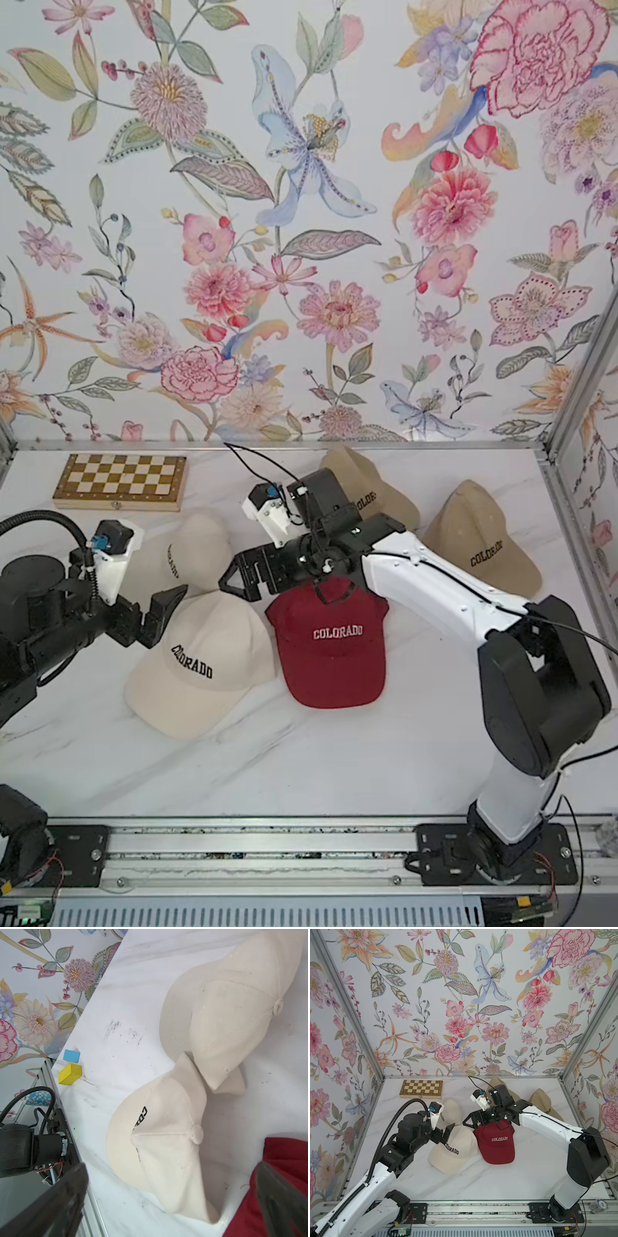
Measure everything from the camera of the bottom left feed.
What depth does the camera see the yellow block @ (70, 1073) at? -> 46.2 cm.
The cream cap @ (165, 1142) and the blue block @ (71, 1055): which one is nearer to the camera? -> The cream cap.
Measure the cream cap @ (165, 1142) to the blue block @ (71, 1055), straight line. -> 43.9 cm.
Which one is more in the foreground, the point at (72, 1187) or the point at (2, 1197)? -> The point at (72, 1187).
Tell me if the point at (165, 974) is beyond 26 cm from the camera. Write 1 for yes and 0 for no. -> 1
